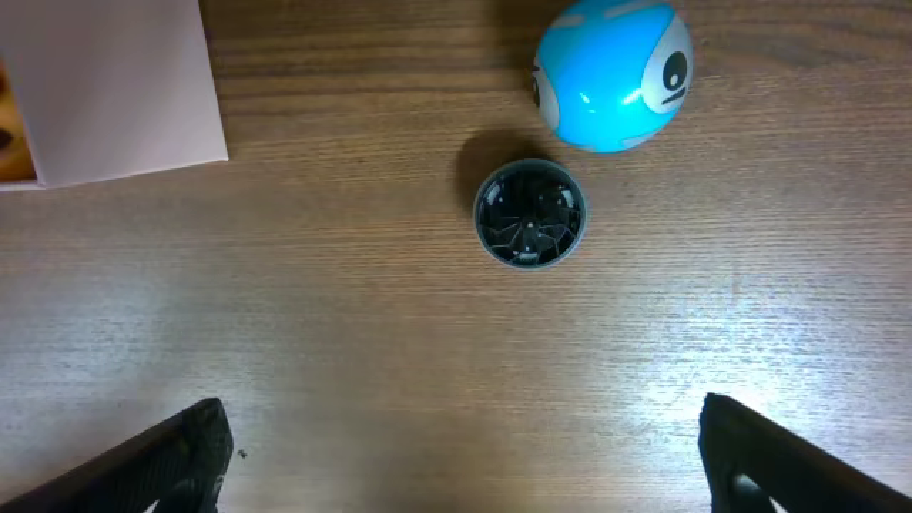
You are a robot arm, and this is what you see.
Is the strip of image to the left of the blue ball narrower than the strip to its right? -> No.
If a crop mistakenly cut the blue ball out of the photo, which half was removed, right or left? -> Right.
